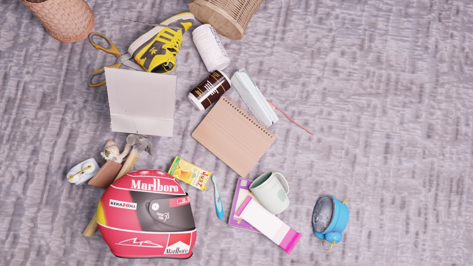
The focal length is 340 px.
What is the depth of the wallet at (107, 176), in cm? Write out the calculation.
Edge pixels: (117, 162), (96, 186)
Physical size parallel to the image plane ~ 9.2 cm
Size in pixels = sqrt((117 - 96)**2 + (186 - 162)**2) = 32 px
Depth = focal length * physical size / size in pixels = 340 * 9.2 / 32 = 97.7 cm
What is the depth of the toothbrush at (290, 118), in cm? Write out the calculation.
Edge pixels: (267, 101), (312, 134)
Physical size parallel to the image plane ~ 18.0 cm
Size in pixels = sqrt((312 - 267)**2 + (134 - 101)**2) = 56 px
Depth = focal length * physical size / size in pixels = 340 * 18.0 / 56 = 109.3 cm
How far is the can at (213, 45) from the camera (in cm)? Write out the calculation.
Edge pixels: (199, 26), (221, 70)
Physical size parallel to the image plane ~ 15.6 cm
Size in pixels = sqrt((221 - 199)**2 + (70 - 26)**2) = 49 px
Depth = focal length * physical size / size in pixels = 340 * 15.6 / 49 = 108.2 cm
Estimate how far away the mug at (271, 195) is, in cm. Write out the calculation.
Edge pixels: (260, 175), (286, 208)
Physical size parallel to the image plane ~ 12.2 cm
Size in pixels = sqrt((286 - 260)**2 + (208 - 175)**2) = 42 px
Depth = focal length * physical size / size in pixels = 340 * 12.2 / 42 = 98.8 cm
